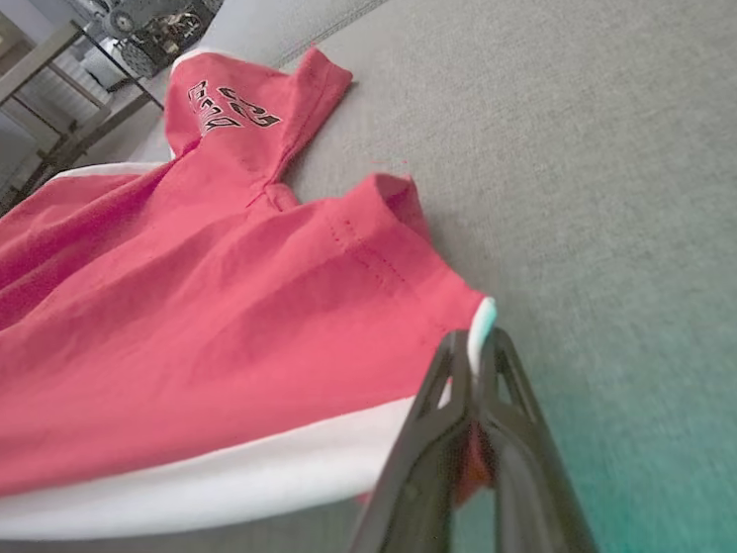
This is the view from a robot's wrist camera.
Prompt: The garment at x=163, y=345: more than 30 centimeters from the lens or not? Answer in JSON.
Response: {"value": false}

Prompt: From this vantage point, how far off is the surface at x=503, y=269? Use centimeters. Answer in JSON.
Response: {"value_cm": 15.6}

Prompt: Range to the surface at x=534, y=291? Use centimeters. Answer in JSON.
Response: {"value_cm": 14.5}

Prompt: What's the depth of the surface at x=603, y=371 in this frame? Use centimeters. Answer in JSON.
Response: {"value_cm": 12.1}

